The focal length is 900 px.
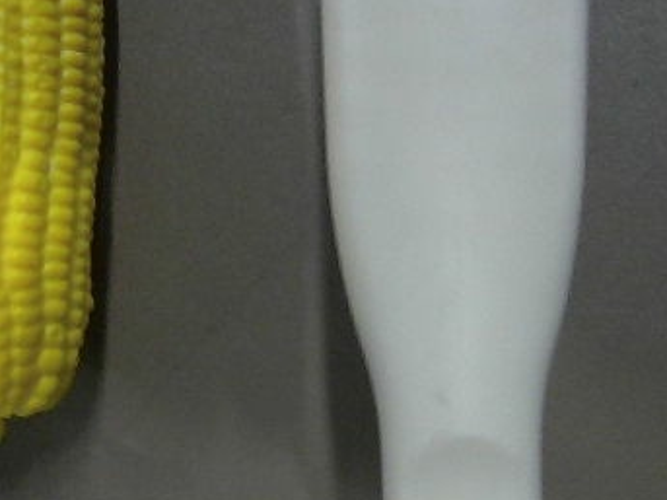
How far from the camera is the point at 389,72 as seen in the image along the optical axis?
11.3cm

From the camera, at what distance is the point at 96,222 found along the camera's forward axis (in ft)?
0.78

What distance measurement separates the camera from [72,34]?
20.4 cm

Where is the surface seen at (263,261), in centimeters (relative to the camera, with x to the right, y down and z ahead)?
(-1.8, 0.3, 22.9)

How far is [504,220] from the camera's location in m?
0.11

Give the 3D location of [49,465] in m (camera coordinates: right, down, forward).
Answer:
(-0.077, 0.059, 0.248)

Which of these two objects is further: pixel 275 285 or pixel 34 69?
pixel 275 285

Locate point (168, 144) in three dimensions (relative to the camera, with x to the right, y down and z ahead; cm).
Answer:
(-4.2, -2.7, 23.1)

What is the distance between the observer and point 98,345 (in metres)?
0.24

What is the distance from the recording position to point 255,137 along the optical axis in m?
0.23

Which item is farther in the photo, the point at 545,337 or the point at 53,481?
the point at 53,481

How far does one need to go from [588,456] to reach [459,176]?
12.9 centimetres

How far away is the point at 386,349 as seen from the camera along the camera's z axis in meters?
0.12

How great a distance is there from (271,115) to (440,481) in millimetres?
130

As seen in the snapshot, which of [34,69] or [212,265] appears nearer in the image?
[34,69]

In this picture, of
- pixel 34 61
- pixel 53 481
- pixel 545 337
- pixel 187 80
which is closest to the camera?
pixel 545 337

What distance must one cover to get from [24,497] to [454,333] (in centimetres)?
17.9

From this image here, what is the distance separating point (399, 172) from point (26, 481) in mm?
180

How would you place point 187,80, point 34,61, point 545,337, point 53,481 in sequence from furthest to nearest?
point 53,481, point 187,80, point 34,61, point 545,337

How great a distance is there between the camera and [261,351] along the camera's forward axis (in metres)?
0.23

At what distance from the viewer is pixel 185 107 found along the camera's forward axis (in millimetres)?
229

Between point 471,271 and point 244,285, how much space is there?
125 millimetres

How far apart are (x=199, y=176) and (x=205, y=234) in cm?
1.5
